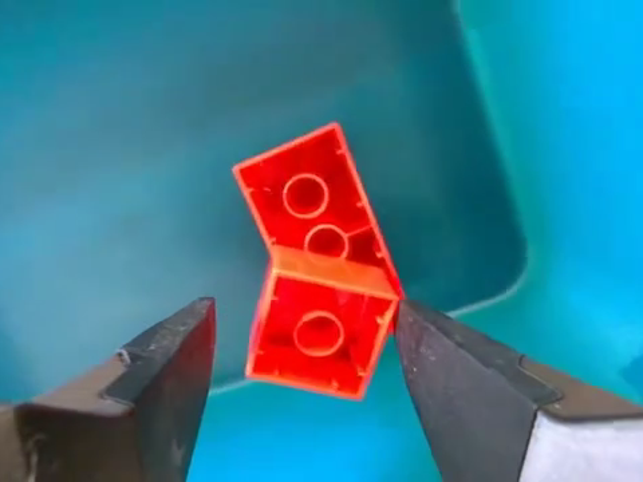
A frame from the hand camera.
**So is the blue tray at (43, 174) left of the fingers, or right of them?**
Looks like left.

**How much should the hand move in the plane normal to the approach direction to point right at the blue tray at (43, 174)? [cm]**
The gripper should go 9.3 cm to the left and 2.6 cm up.

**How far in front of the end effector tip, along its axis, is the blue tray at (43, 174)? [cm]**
Roughly 5.8 cm ahead of the tips.

